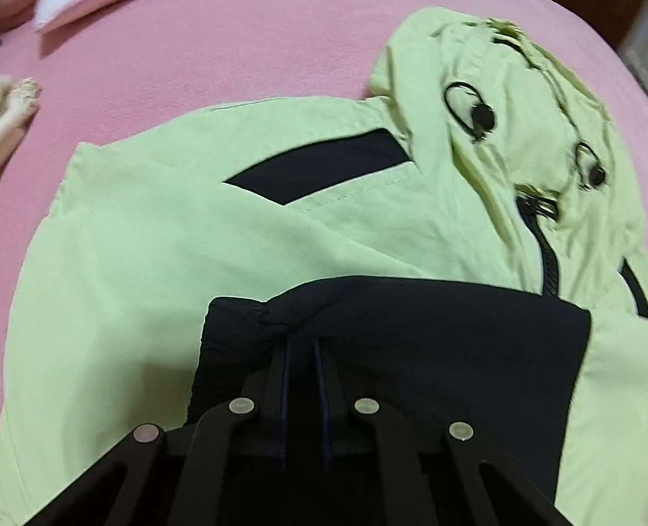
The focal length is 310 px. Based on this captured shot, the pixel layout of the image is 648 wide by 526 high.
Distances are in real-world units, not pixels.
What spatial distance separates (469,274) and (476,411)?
60 mm

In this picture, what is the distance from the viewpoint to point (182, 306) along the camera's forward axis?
12.2 cm

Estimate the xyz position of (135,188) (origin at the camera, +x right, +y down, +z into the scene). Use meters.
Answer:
(-0.101, -0.041, 0.140)

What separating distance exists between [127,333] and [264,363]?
69 millimetres

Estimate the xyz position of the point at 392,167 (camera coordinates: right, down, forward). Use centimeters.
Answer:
(3.4, -4.6, 14.2)

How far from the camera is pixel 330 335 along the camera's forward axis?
0.357 ft

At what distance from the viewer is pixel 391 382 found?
10.6 cm

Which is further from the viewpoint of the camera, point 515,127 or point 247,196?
point 515,127

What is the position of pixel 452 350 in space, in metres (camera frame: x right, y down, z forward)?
(0.052, 0.034, 0.111)

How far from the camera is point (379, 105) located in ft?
0.55

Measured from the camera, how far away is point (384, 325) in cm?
11.1

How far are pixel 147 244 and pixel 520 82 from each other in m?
0.31

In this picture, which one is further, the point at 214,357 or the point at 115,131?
the point at 115,131

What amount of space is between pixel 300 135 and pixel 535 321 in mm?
153

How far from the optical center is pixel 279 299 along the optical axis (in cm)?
11.4

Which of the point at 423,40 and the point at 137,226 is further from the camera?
the point at 423,40

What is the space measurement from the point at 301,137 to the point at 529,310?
0.474 feet

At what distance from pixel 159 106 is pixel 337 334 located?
0.691 ft

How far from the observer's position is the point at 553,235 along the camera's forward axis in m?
0.16

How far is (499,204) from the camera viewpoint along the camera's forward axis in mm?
147

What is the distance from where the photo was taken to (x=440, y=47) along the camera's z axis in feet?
0.61
